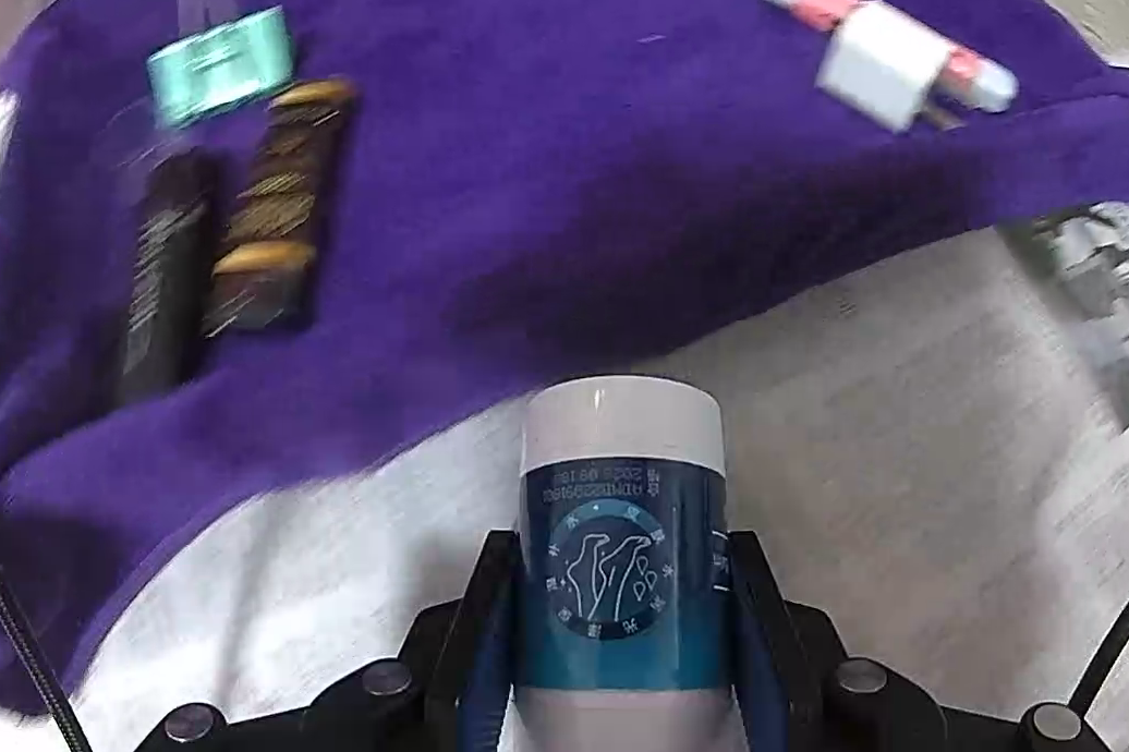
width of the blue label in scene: 0.03 m.
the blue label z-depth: 0.09 m.
